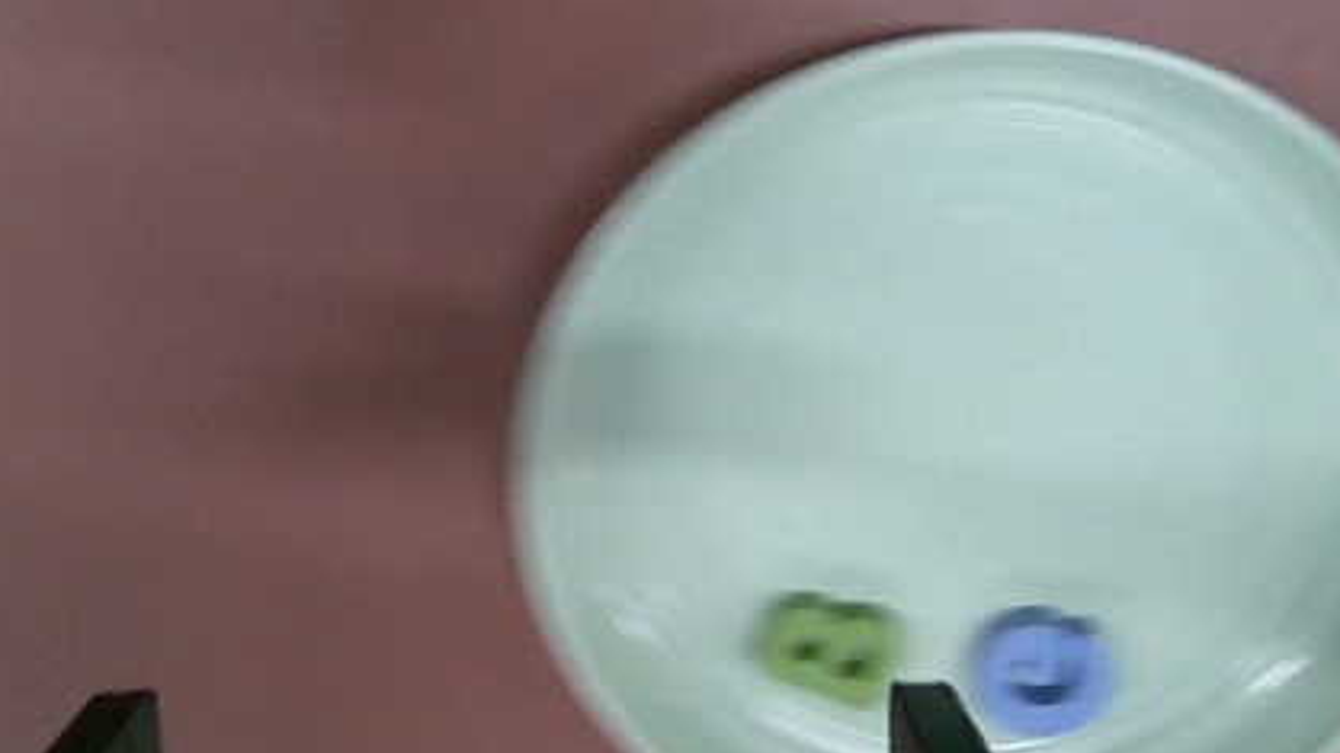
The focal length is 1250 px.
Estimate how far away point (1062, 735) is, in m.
0.29
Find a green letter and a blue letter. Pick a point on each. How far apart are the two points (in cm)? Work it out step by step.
Green letter: at (831, 645), depth ≈ 29.0 cm
Blue letter: at (1046, 664), depth ≈ 28.6 cm
Offset across the image ≈ 4.9 cm
Depth offset = 29.0 - 28.6 = 0.4 cm
Distance = sqrt(offset across the image^2 + depth offset^2) = sqrt(4.9^2 + 0.4^2) = 4.9 cm
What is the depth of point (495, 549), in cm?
30.1
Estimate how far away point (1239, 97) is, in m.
0.24
